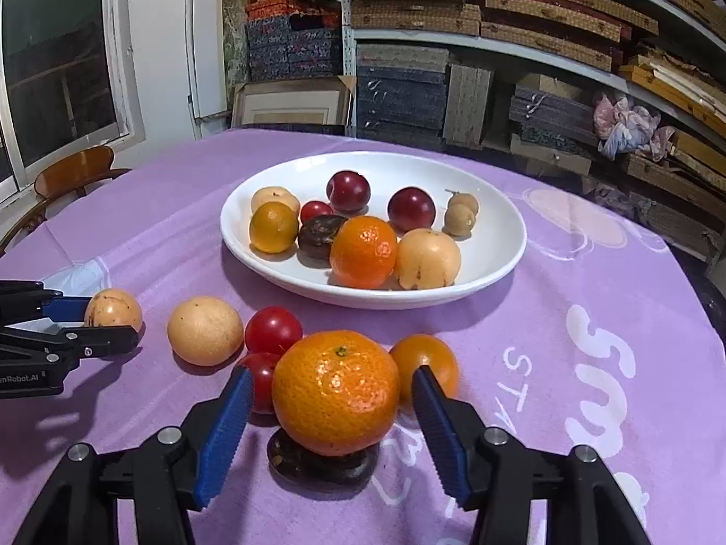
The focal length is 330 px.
Which half of the photo should I crop off to remove the part of the white plate at pixel [494, 249], left or right?
right
In a y-up frame laid over the photo, is the y component of the offset vector from the tangerine at pixel [335, 383] toward the pale yellow fruit at pixel [429, 254] positive or negative?
positive
Of the statements the tangerine at pixel [335, 383] is nearer or the pale yellow fruit at pixel [429, 254] is nearer, regarding closeness to the lens, which one is an error?
the pale yellow fruit is nearer
If you cropped rows off the bottom of the photo one at a time, which of the pale yellow fruit at pixel [429, 254] or the tangerine at pixel [335, 383] would disappear first?
the tangerine
